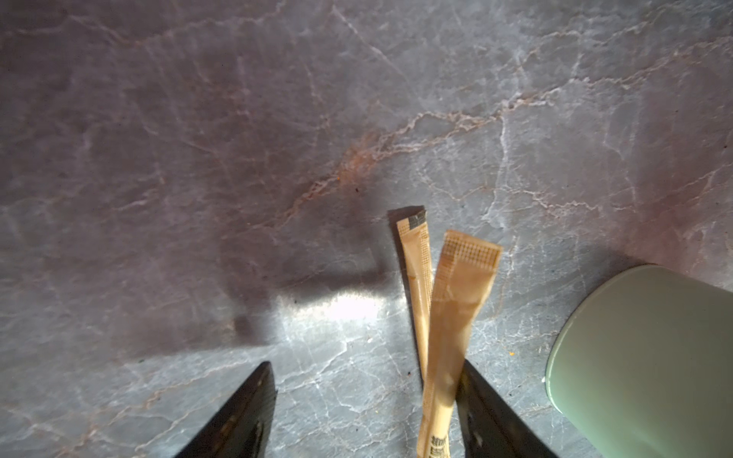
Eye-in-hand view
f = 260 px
What's the forward offset of the mint-green cup from the fingertips along the tool axis? No need to be exact.
Answer: 12 millimeters.
Left or right of the gripper: the mint-green cup?
Answer: Right.
Based on the wrist camera, what up or down move of the end effector aligns it with the mint-green cup? No need to be exact.
Answer: Down 19 millimeters.
